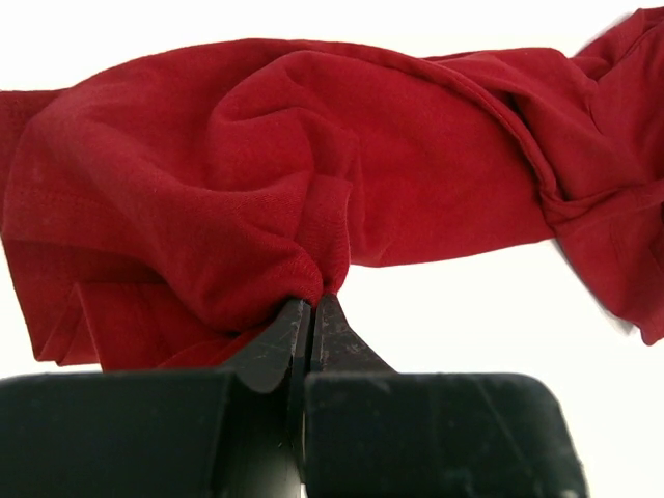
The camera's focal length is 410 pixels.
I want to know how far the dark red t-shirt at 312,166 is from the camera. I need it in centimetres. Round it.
About 19 centimetres
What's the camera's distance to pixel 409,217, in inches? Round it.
About 10 inches
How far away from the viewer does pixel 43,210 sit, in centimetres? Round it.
About 17 centimetres
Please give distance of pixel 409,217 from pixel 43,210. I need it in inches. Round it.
About 7 inches
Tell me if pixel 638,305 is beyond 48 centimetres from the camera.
No
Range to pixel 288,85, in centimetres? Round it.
About 19 centimetres
